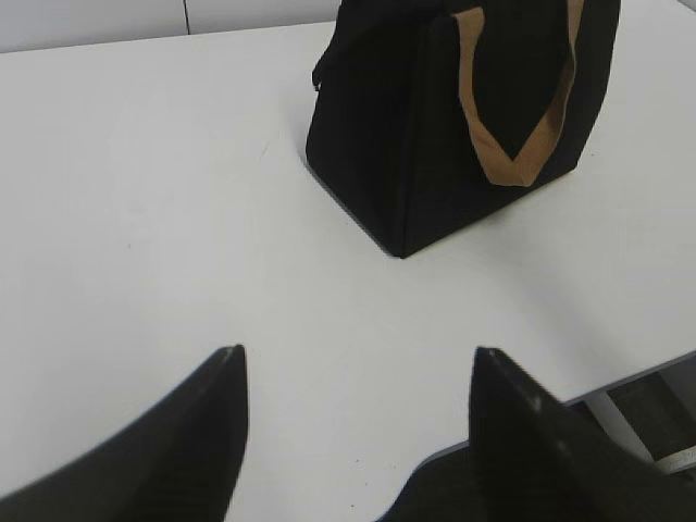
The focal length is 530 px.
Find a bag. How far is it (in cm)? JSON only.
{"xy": [419, 168], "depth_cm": 42.7}
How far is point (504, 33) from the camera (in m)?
0.384
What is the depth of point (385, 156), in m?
0.442
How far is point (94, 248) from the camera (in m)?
0.459
